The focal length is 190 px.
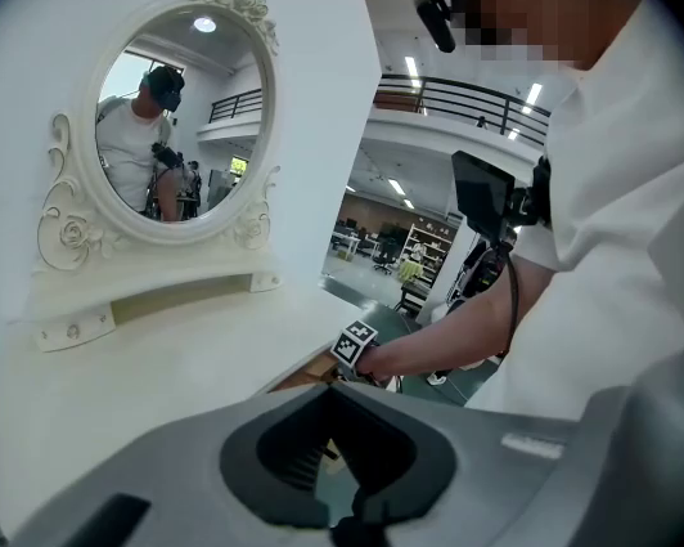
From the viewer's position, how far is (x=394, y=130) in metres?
2.709

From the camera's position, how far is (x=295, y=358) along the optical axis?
0.417 meters

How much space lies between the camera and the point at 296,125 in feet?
2.024

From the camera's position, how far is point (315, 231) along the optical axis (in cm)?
105.2

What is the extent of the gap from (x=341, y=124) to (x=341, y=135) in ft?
0.193

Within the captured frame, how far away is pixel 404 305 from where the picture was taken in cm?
329.9

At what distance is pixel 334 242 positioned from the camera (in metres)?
5.309

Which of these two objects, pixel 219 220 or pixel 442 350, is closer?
pixel 442 350

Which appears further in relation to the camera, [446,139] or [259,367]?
[446,139]

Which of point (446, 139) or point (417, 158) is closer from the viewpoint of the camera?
point (446, 139)

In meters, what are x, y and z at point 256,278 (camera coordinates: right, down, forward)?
(-0.277, 0.014, 0.591)

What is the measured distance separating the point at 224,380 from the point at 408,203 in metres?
5.239

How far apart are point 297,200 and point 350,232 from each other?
4.499 meters

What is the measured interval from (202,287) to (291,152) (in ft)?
1.881

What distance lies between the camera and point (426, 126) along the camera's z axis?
241.0 cm

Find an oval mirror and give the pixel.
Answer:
(183, 119)

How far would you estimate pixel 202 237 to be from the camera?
47.3 cm

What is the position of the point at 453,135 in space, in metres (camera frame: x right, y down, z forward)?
(1.593, -1.957, 2.304)
